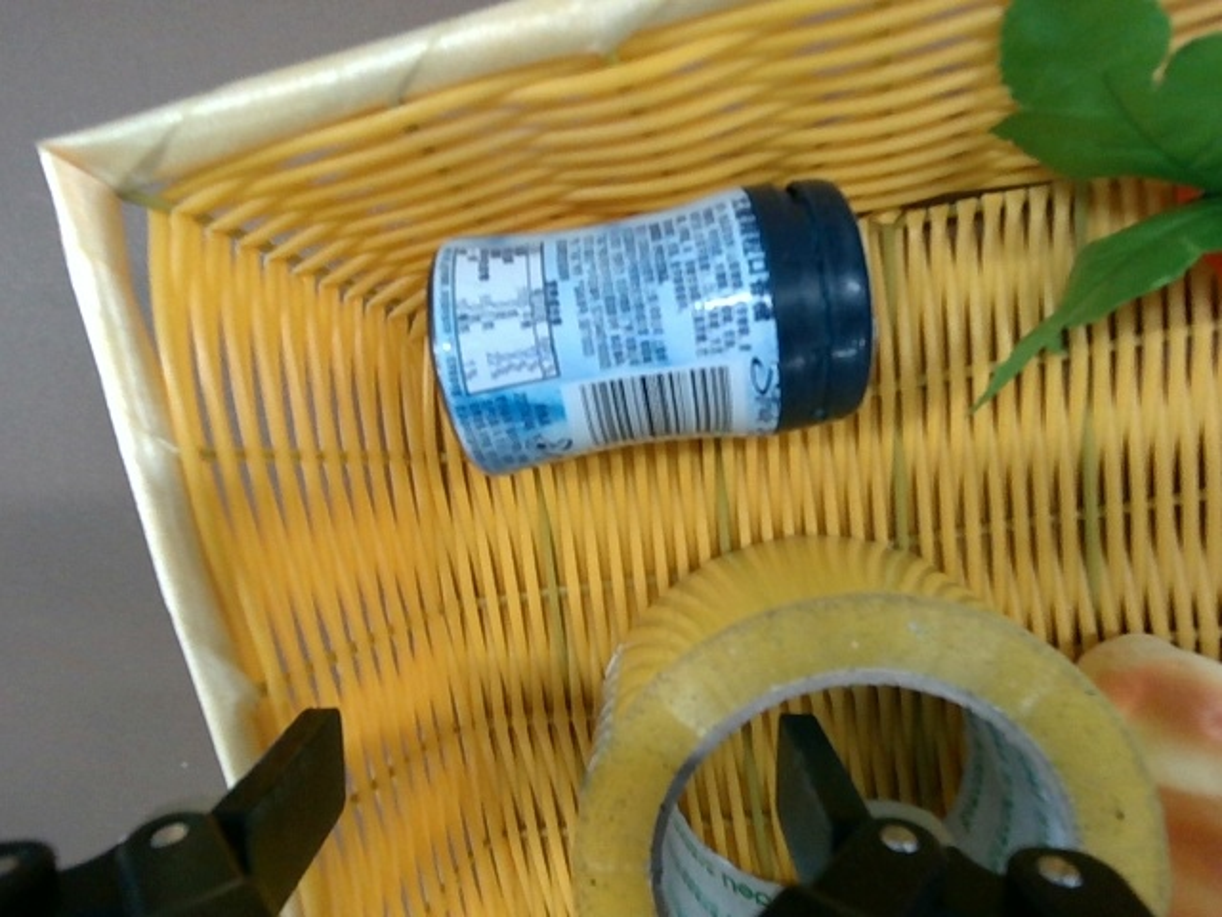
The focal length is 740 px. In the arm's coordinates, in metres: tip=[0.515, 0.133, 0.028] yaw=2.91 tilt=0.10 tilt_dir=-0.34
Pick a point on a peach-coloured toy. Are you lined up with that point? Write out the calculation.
Peach-coloured toy: at (1169, 711)
Where the gripper would land: (584, 677)
Offset right in the picture ≈ 0.131 m
Offset up in the picture ≈ 0.005 m (measured in the arm's xy plane; from this camera angle, the point appears below the landing spot)
Picture right, in the arm's axes = (cos(yaw), sin(yaw)) = (cos(2.91), sin(2.91)) = (-0.973, 0.230)
Picture up, in the arm's axes = (-sin(yaw), cos(yaw)) = (-0.230, -0.973)
Move = offset right · picture right + offset up · picture up = 0.131 · (-0.973, 0.230) + 0.005 · (-0.230, -0.973) = (-0.129, 0.025) m
Target = tip + move = (0.515, 0.133) + (-0.129, 0.025) = (0.386, 0.158) m
Length of the move = √((-0.129)² + 0.025²) = 0.131 m
Lined up (within 0.02 m)? 0.131 ≥ 0.02, so no
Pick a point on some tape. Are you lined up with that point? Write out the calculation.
Tape: at (863, 711)
Where the gripper would land: (584, 677)
Offset right in the picture ≈ 0.073 m
Offset up in the picture ≈ -0.008 m
Picture right, in the arm's axes = (cos(yaw), sin(yaw)) = (cos(2.91), sin(2.91)) = (-0.973, 0.230)
Picture up, in the arm's axes = (-sin(yaw), cos(yaw)) = (-0.230, -0.973)
Move = offset right · picture right + offset up · picture up = 0.073 · (-0.973, 0.230) + (-0.008) · (-0.230, -0.973) = (-0.069, 0.025) m
Target = tip + move = (0.515, 0.133) + (-0.069, 0.025) = (0.446, 0.158) m
Length of the move = √((-0.069)² + 0.025²) = 0.073 m
Lined up (within 0.02 m)? 0.073 ≥ 0.02, so no
